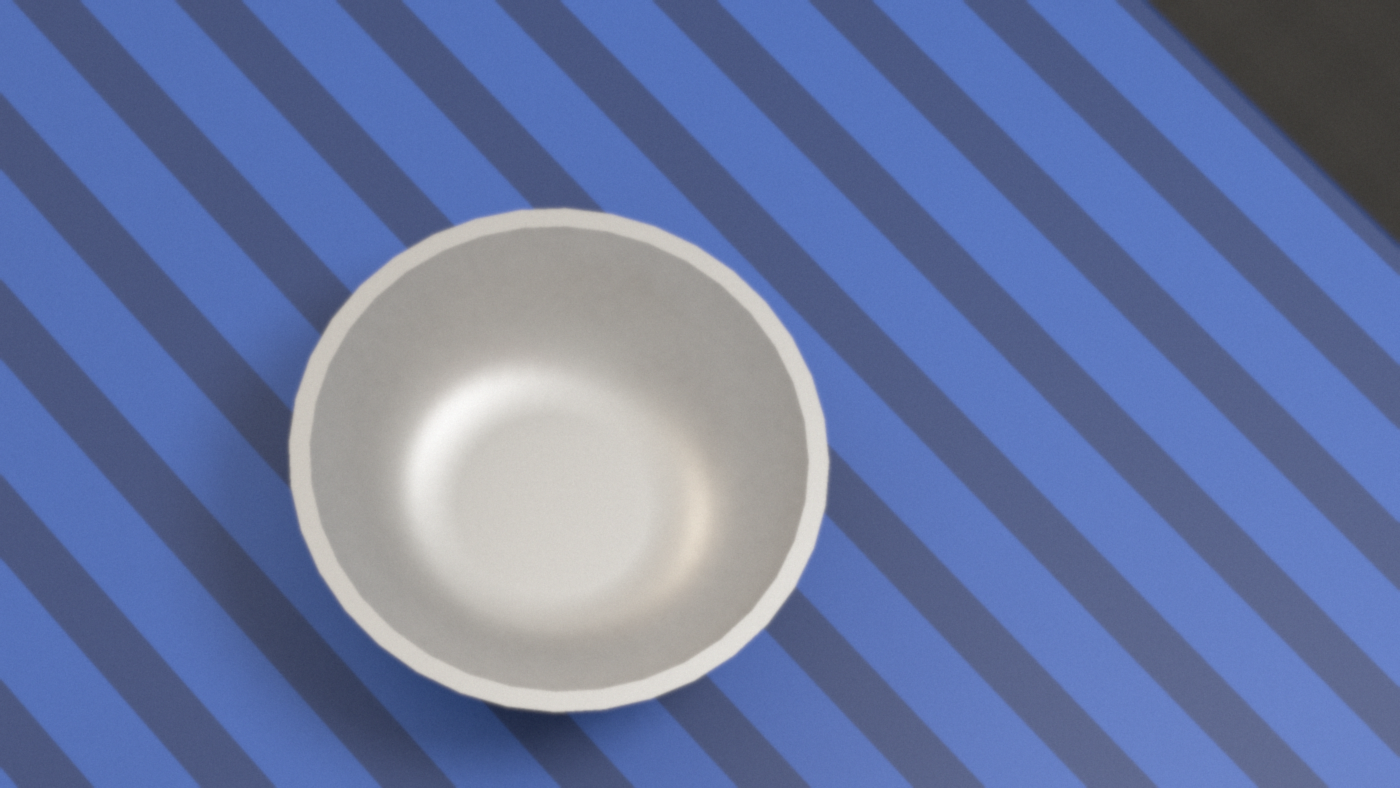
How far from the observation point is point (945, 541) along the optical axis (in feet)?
1.694

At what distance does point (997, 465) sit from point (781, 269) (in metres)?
0.048

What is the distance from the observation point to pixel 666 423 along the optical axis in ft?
1.687

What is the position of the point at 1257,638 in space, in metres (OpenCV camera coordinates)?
(0.088, 0.039, 0.515)

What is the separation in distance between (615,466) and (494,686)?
0.052 meters

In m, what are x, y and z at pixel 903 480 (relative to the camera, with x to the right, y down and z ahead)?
(0.032, 0.014, 0.520)

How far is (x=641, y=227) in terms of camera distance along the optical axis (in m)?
0.503

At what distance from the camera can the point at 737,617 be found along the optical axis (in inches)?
19.14

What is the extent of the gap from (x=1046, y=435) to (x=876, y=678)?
0.050 metres

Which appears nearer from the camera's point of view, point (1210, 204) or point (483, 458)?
point (483, 458)

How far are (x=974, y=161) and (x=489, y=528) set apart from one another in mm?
105

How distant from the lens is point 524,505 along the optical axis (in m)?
0.508

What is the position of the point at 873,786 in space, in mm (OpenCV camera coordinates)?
(27, 60, 500)

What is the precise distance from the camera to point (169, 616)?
19.67 inches

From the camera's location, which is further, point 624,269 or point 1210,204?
point 1210,204

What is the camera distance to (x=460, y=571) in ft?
1.649

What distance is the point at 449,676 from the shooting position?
18.61 inches

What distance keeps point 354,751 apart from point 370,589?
0.026m

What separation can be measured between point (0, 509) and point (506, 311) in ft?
0.275

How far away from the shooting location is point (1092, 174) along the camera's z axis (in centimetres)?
54.4
